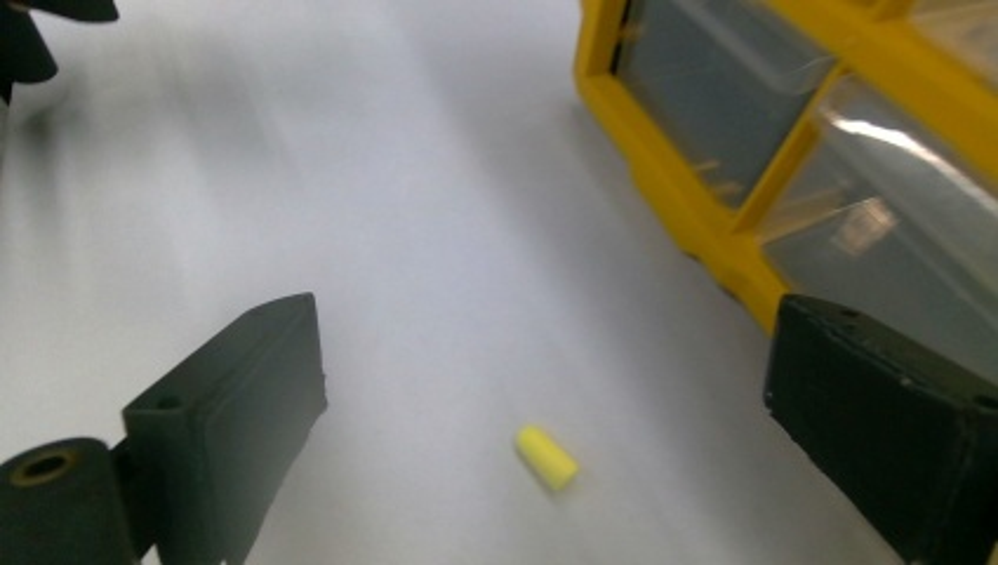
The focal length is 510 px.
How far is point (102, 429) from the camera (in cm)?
19.1
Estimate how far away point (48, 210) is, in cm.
24.7
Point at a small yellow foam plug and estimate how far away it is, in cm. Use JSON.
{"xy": [547, 457], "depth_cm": 18.1}
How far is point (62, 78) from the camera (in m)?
0.300
